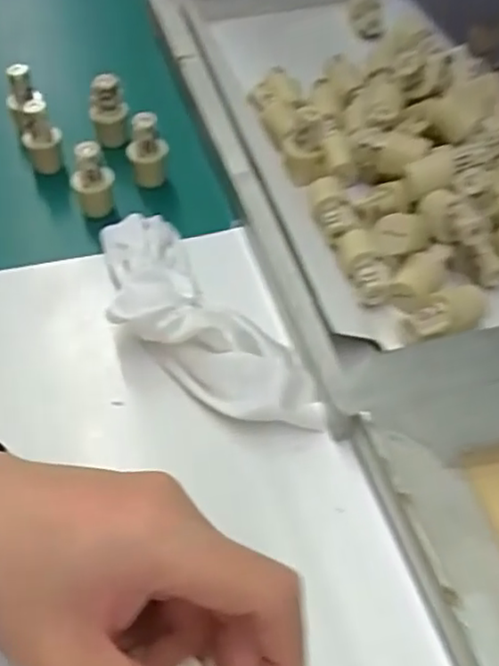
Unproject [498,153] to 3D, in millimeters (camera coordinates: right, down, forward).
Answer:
(142, -101, 407)

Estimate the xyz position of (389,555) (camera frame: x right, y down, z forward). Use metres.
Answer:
(0.058, 0.093, 0.272)

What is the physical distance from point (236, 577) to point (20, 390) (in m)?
0.197

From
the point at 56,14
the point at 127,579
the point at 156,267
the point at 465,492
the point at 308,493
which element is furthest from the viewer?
the point at 56,14

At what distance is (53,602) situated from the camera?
197 millimetres

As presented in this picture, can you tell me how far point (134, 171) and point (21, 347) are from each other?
5.64 inches

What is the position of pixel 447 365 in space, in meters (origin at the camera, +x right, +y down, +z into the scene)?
(0.088, 0.016, 0.305)

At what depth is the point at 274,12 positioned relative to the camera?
573mm

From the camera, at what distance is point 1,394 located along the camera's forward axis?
346 mm

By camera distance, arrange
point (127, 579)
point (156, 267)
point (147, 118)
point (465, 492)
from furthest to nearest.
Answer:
point (147, 118) → point (156, 267) → point (465, 492) → point (127, 579)

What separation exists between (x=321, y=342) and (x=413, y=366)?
0.045 m

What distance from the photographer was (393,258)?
1.168 feet

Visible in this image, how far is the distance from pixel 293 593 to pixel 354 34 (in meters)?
0.474

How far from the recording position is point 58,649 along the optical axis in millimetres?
197

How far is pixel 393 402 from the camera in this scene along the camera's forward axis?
0.290m

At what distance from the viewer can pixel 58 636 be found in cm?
19.8

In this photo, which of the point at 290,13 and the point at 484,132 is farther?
the point at 290,13

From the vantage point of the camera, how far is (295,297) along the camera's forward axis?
34.6 cm

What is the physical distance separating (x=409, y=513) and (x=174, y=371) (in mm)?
130

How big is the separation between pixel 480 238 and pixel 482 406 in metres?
0.098

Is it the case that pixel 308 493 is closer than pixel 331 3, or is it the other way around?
pixel 308 493

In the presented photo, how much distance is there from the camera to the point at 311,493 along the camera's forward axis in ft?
0.967
